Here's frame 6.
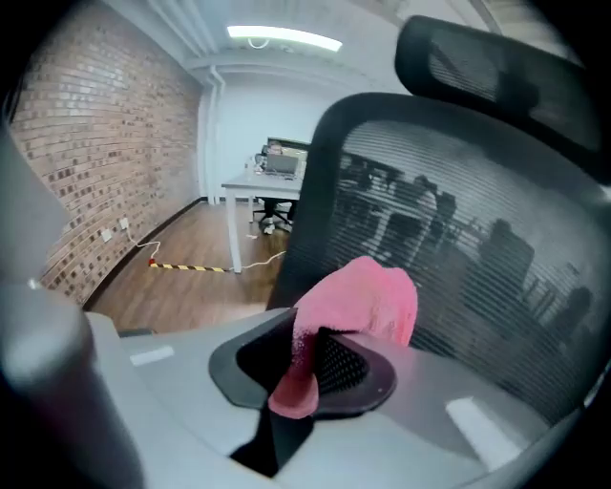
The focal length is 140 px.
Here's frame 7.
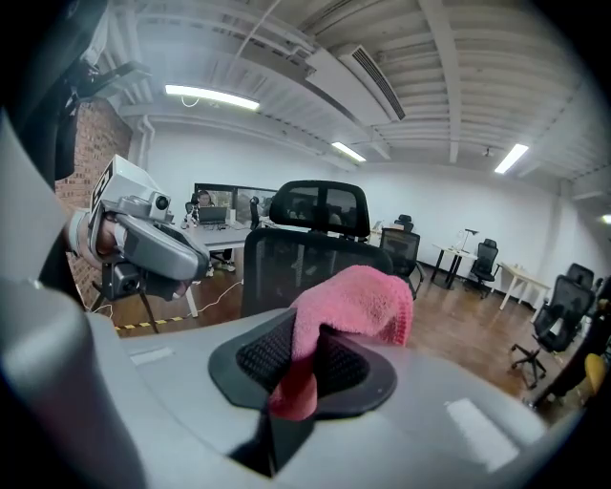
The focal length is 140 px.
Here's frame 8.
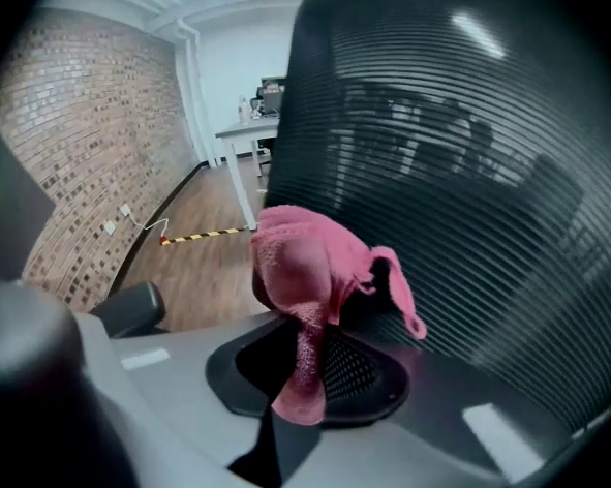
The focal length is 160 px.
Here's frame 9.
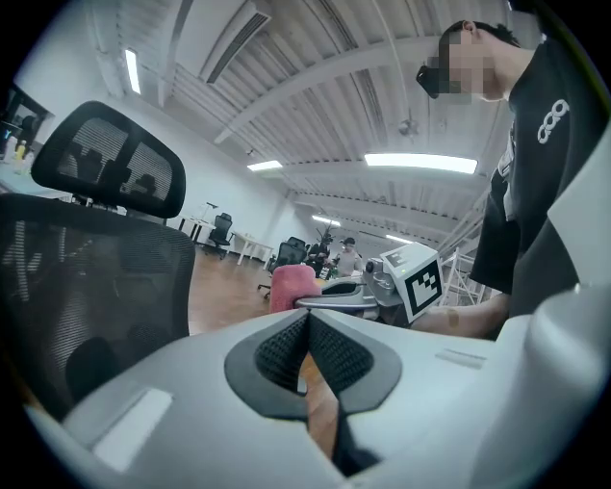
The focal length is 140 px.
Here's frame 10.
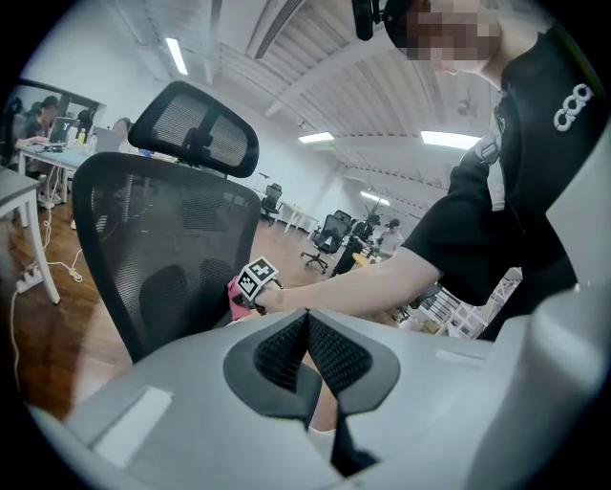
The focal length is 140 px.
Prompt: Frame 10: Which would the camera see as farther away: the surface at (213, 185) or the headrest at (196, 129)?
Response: the surface at (213, 185)

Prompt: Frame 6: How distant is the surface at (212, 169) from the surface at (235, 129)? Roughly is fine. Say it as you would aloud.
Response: eighty-five centimetres

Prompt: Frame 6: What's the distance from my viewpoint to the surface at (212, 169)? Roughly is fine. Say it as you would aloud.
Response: two hundred twenty-six centimetres

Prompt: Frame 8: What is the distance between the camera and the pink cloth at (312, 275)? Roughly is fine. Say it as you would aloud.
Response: nine centimetres

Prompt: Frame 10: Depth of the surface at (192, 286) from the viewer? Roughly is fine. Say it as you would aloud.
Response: thirty centimetres

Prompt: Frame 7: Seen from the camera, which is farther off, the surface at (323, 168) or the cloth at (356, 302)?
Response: the surface at (323, 168)

